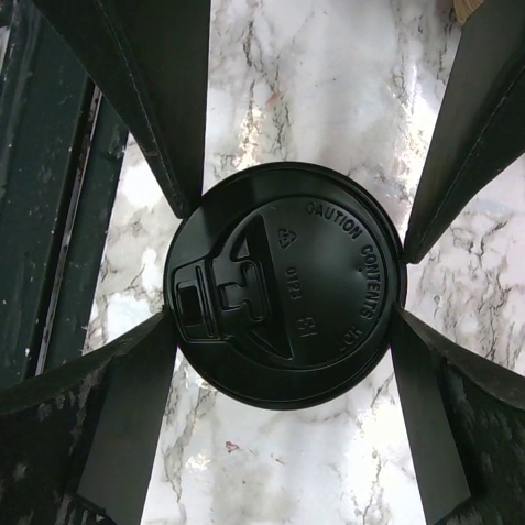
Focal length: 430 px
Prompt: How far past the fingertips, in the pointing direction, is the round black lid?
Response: Approx. 1.1cm

